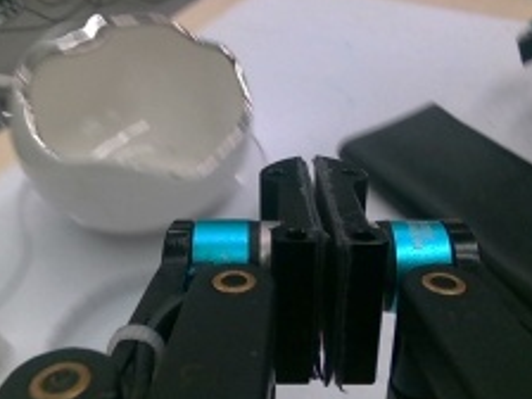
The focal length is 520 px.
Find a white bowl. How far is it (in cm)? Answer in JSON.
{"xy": [129, 91], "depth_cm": 33.2}
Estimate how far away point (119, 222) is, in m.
0.280
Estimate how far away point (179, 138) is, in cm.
33.5
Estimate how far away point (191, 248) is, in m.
0.090
